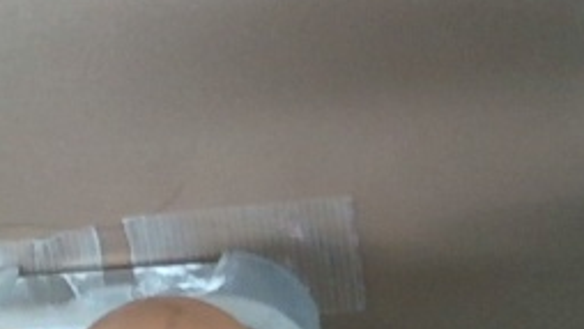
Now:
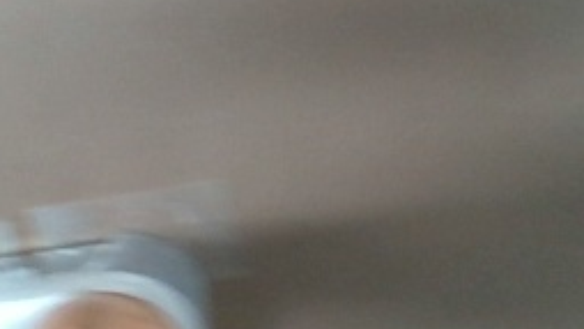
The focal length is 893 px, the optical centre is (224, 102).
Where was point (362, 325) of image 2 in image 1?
out of view
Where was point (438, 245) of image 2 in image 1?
out of view
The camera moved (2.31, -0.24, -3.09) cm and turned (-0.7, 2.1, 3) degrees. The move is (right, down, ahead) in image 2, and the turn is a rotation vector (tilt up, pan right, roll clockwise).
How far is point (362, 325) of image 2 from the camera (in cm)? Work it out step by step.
Match in image 1: out of view, so can't triangulate
Depth by eye ≈ 26.1 cm
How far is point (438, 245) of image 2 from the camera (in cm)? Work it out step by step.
Match in image 1: out of view, so can't triangulate
Depth by eye ≈ 25.4 cm
